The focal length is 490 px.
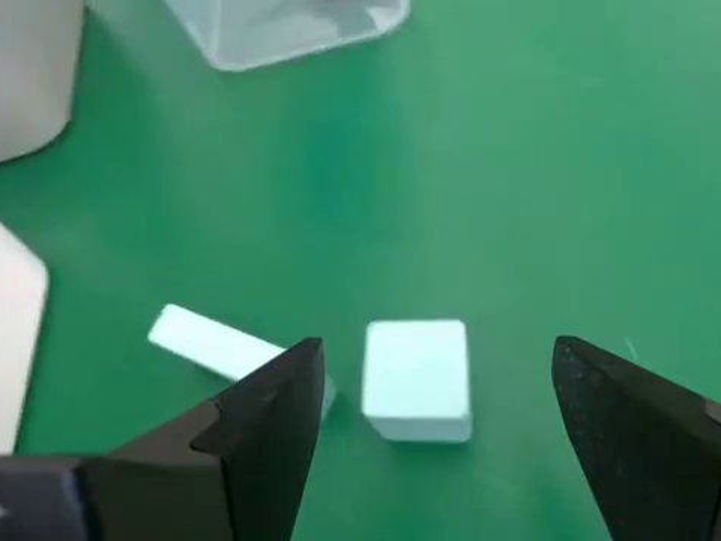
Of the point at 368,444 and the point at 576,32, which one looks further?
the point at 576,32

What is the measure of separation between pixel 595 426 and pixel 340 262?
0.418ft

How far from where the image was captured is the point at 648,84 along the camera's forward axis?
210 millimetres

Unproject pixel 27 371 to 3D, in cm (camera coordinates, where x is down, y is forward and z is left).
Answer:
(4.1, 20.1, 13.3)

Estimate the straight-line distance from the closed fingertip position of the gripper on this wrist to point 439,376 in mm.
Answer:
25

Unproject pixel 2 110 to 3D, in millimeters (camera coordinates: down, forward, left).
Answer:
(-81, 255, 181)

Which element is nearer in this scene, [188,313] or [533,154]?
[188,313]

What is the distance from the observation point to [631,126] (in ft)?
0.655

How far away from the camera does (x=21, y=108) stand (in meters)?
0.261

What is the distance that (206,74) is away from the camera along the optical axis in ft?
0.932

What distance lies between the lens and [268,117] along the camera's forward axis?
0.252 meters

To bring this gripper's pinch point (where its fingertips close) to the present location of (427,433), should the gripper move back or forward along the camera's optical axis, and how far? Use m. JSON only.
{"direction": "forward", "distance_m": 0.035}

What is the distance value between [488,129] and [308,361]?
0.164 meters

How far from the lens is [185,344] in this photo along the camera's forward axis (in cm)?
15.9

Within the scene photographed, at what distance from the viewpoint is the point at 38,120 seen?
0.887 feet

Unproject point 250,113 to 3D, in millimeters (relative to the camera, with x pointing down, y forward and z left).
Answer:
(-82, 258, 57)

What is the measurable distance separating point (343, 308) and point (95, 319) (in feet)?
0.354

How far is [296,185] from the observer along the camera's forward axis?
223 mm

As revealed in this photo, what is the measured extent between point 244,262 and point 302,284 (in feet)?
0.099

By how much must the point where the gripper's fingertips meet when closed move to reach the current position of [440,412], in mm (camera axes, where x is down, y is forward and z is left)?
(18, 18, -4)

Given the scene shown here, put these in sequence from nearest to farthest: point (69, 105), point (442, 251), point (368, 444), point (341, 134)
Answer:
1. point (368, 444)
2. point (442, 251)
3. point (341, 134)
4. point (69, 105)

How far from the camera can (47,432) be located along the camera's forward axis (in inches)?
7.33

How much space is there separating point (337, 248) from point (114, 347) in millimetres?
98

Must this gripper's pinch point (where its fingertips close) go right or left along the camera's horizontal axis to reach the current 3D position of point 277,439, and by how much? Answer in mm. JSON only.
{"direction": "left", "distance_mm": 30}

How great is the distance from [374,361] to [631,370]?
70mm

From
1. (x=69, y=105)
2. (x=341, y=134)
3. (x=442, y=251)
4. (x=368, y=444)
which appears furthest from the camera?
(x=69, y=105)

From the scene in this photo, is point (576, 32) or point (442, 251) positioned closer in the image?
point (442, 251)
